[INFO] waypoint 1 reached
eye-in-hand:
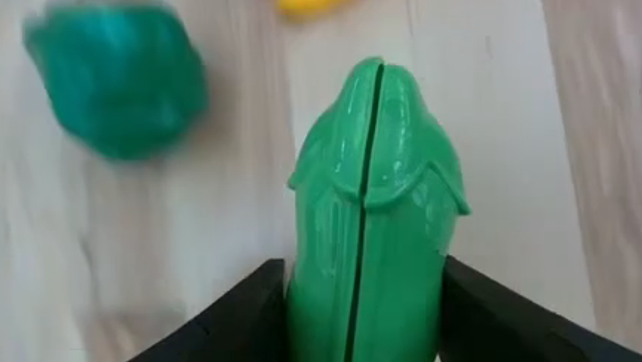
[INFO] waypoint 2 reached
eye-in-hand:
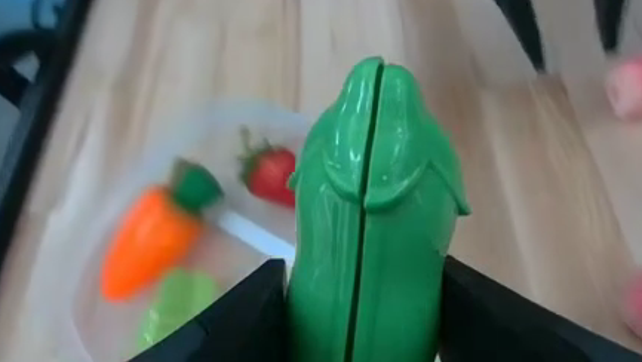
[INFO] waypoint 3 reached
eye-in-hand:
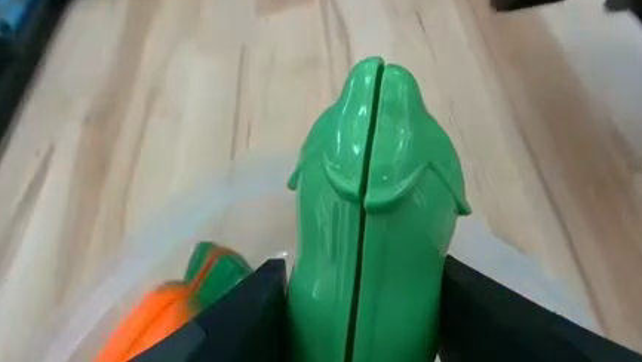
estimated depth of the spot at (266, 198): 23.4 centimetres
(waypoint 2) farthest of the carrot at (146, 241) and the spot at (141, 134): The spot at (141, 134)
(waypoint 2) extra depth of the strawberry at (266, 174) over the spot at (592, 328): 6.5 centimetres
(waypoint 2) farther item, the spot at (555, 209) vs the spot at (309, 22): The spot at (309, 22)
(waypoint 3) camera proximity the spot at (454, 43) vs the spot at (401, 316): The spot at (401, 316)
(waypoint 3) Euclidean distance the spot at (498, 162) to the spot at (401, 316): 15.7 centimetres
